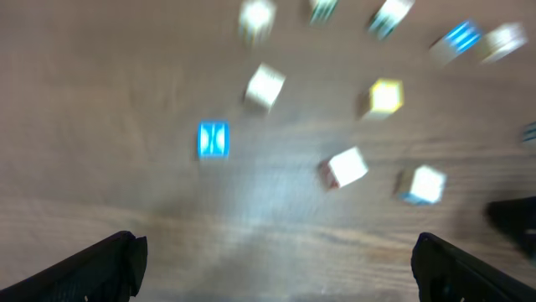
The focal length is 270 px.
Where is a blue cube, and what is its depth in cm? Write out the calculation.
Location: (213, 132)
Edge pixels: (198, 139), (229, 139)
Span in the image = 229 - 198 = 31 px
True span ≈ 3.1 cm
Depth = focal length · true span / span in the image = 270 · 3.1 / 31 = 27.0 cm
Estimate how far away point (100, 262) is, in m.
0.075
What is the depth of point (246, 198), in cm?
29.2
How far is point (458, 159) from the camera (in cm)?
34.1
